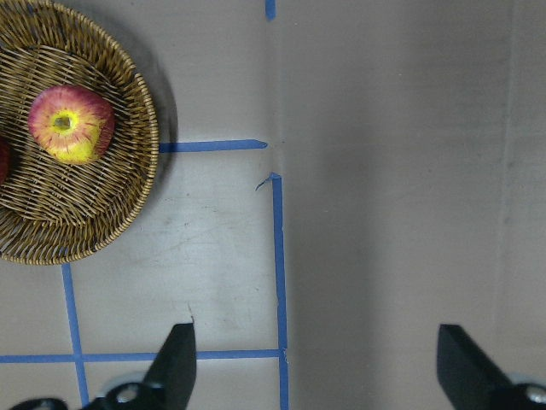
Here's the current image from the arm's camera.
Input: I need to know if point <182, 213> is closer than 7 in to the camera.
Output: no
Input: Say the depth of point <418, 258>. (Unit: inches) Leave out the unit.
Output: 17.0
Input: Estimate depth: point <75, 301>. (Unit: inches) Leave out the unit.
Output: 17.5
Input: Point <360, 385> nearer to the lens than point <88, 241>?
Output: no
Input: how far away is point <291, 71> from the camera in this shot
(Unit: inches) Leave out the unit.
Output: 15.5
Input: I need the actual distance from point <182, 213> to point <75, 301>, not the on-screen one. (Unit: inches) Leave out the unit.
Output: 6.3
Input: Estimate the camera's range to point <473, 210>. (Unit: inches) Leave out the unit.
Output: 16.5
